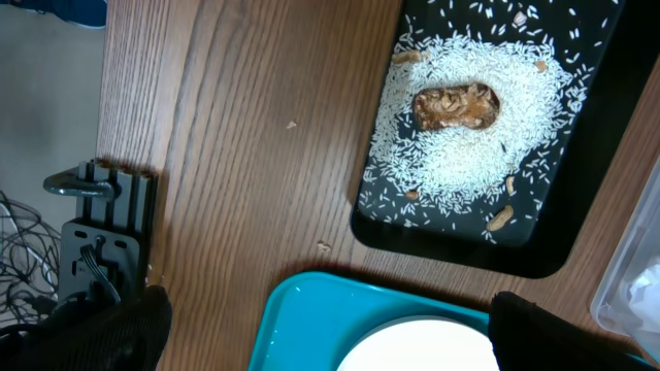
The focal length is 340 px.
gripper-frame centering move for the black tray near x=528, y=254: 184 mm right, then 120 mm down
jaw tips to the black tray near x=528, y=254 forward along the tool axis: 179 mm
